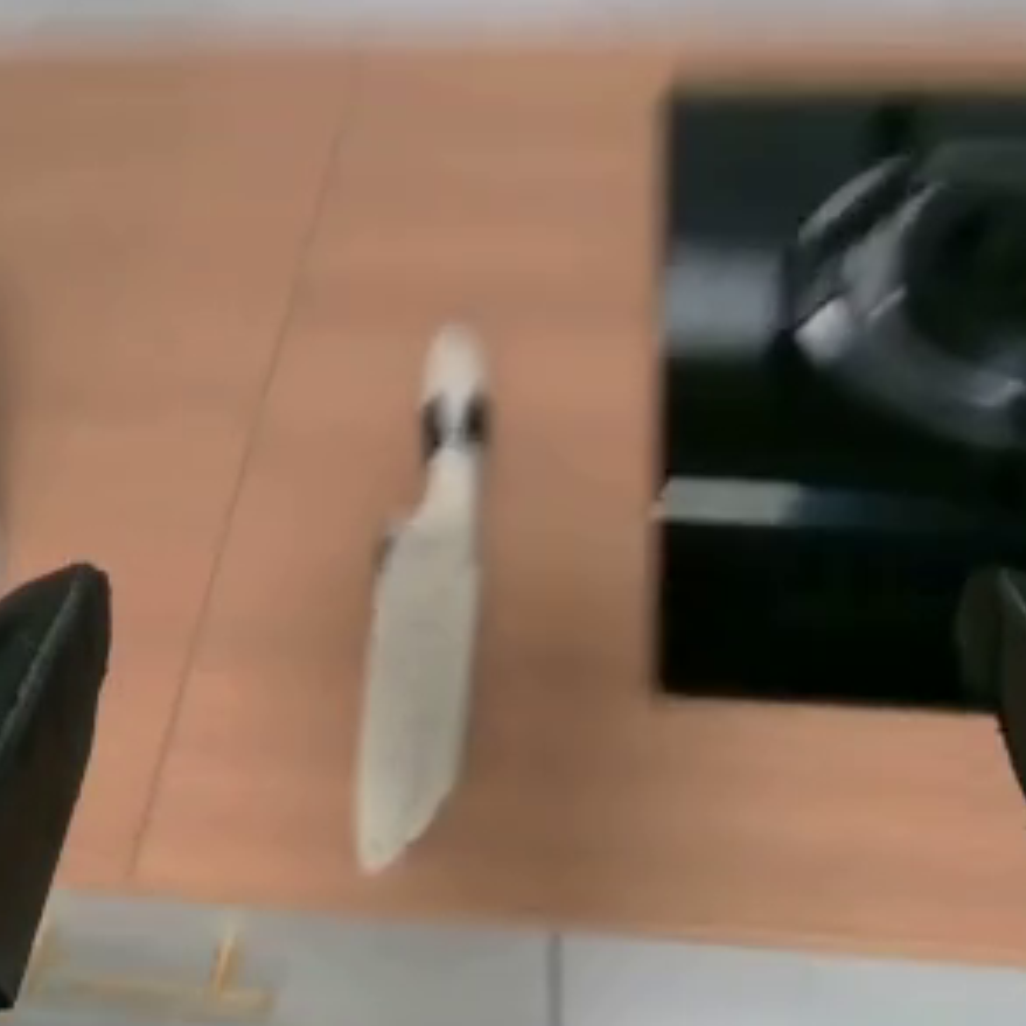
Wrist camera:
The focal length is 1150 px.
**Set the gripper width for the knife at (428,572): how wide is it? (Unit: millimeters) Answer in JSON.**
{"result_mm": 39}

